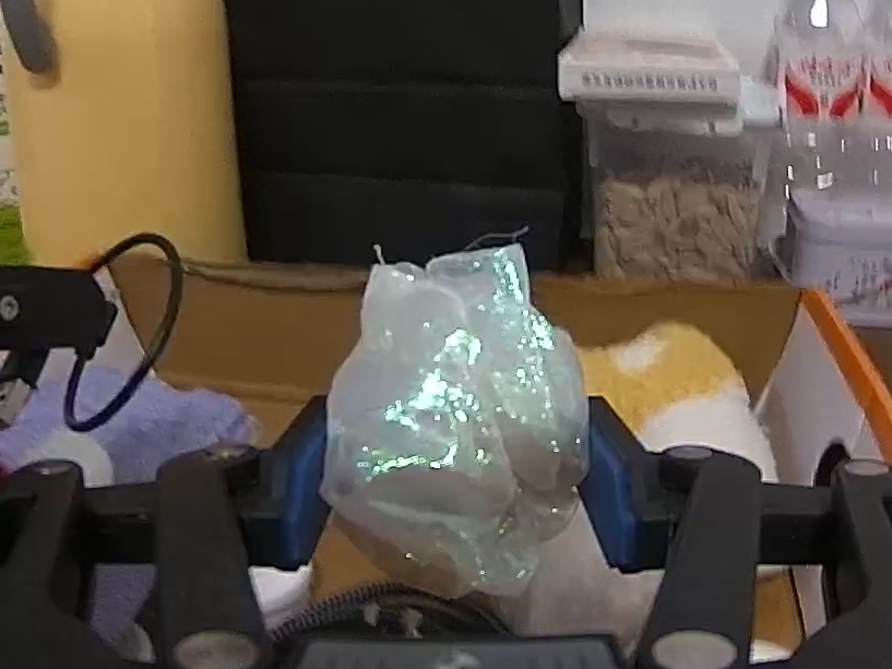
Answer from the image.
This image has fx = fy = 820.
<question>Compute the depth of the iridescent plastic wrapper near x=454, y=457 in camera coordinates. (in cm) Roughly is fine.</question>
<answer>I'd estimate 11 centimeters.</answer>
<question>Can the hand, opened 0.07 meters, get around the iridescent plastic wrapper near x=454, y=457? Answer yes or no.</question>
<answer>yes</answer>
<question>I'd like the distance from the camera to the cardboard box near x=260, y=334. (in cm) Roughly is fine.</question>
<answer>About 36 centimeters.</answer>
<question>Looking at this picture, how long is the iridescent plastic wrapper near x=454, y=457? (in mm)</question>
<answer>My estimate is 57 millimeters.</answer>
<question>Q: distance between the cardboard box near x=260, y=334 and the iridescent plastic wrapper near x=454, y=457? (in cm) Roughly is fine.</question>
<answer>About 26 centimeters.</answer>
